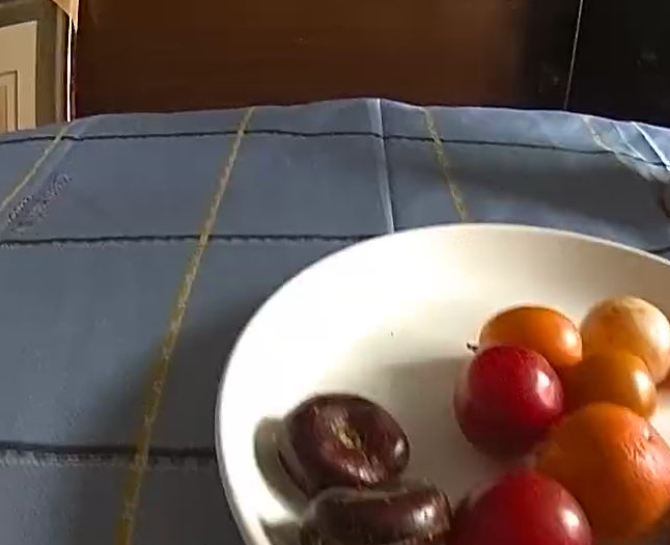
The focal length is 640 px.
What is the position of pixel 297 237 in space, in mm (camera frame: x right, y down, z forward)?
(-22, -21, 370)

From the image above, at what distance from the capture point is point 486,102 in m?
1.134

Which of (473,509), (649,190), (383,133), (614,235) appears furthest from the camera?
(383,133)

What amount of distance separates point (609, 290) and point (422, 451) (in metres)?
0.144

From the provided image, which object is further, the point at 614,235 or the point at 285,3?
the point at 285,3

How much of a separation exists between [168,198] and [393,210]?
146 mm

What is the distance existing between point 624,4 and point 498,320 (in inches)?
38.95

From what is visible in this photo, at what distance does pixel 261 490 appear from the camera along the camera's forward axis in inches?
6.77

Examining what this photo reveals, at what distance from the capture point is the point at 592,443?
169 millimetres

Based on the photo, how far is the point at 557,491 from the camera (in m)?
0.155

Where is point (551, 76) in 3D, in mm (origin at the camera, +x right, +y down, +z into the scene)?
(390, -382, 1116)

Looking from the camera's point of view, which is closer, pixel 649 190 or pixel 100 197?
pixel 100 197

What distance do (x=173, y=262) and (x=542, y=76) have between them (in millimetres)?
974

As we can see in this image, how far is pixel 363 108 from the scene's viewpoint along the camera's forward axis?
0.563 m

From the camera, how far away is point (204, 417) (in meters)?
0.242

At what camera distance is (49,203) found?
404mm

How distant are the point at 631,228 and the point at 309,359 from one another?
0.894 ft

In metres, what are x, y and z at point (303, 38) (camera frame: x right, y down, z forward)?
(-0.064, -0.410, 1.069)

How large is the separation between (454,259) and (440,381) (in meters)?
0.071

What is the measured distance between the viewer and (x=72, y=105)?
1033 millimetres

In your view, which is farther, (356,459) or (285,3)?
(285,3)

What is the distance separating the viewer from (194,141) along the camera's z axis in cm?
49.2

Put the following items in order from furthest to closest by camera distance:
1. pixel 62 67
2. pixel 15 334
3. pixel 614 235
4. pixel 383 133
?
pixel 62 67
pixel 383 133
pixel 614 235
pixel 15 334
